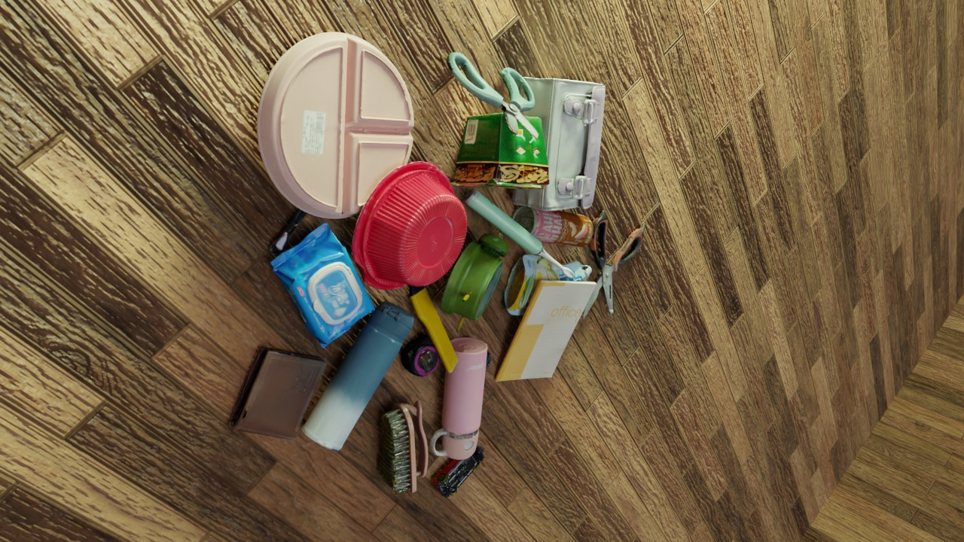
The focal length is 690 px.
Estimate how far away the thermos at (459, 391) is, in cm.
112.8
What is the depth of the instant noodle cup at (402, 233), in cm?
95.4
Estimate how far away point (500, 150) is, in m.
0.954
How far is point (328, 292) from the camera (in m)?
0.890
